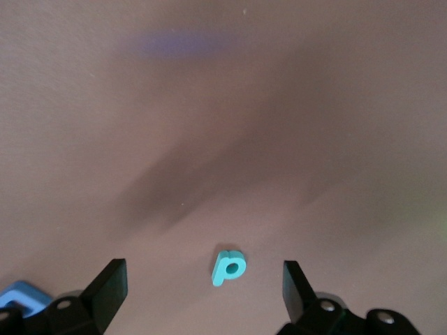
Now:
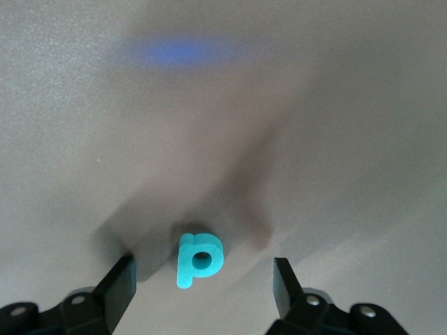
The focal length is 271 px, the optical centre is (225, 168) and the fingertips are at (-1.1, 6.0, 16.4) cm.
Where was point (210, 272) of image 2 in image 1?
[236, 275]
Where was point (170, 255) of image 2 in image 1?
[210, 263]
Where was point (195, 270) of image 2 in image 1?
[226, 274]
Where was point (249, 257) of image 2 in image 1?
[265, 264]
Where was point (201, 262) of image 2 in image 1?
[231, 269]
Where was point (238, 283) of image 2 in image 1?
[256, 284]
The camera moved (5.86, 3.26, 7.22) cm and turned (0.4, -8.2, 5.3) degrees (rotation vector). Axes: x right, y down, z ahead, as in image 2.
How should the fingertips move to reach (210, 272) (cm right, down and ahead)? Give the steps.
Same point in image 1: (236, 275)
Lens distortion: small
Corrected for the turn = (236, 275) rotated by (-0.4, 8.2, -5.3) degrees = (286, 276)
Disparity in x = 286 - 210 = 76 px
Pixels from centre = 286 - 225 = 61 px
Depth = (focal length * move right - pixels from centre * move ahead) / disparity = (271 * 5.86 - 61 * 7.22) / 76 = (1588.06 - 440.42) / 76 = 1147.64 / 76 = 15.1 cm
Right of the camera = (x - centre x) * depth / focal length = (210 - 225) * 15.1 / 271 = -0.8 cm
Down from the camera = (y - centre y) * depth / focal length = (272 - 168) * 15.1 / 271 = 5.8 cm
Offset = (right, down, depth) - fingertips = (-0.8, 5.8, 15.1) - (-1.1, 6.0, 16.4) = (0.3, -0.2, -1.3) cm
Is that point where the fingertips would close? yes
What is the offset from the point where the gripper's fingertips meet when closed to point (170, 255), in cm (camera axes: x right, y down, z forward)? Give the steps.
Same point in image 1: (210, 263)
Lens distortion: small
Corrected for the turn = (210, 263) rotated by (-0.4, 8.2, -5.3) degrees = (258, 265)
Disparity in x = 258 - 170 = 88 px
Pixels from centre = 258 - 225 = 33 px
Depth = (focal length * move right - pixels from centre * move ahead) / disparity = (271 * 5.86 - 33 * 7.22) / 88 = (1588.06 - 238.26) / 88 = 1349.8 / 88 = 15.3 cm
Right of the camera = (x - centre x) * depth / focal length = (170 - 225) * 15.3 / 271 = -3.1 cm
Down from the camera = (y - centre y) * depth / focal length = (255 - 168) * 15.3 / 271 = 4.9 cm
Offset = (right, down, depth) - fingertips = (-3.1, 4.9, 15.3) - (-1.1, 6.0, 16.4) = (-2.0, -1.1, -1.1) cm
Is that point where the fingertips would close? maybe
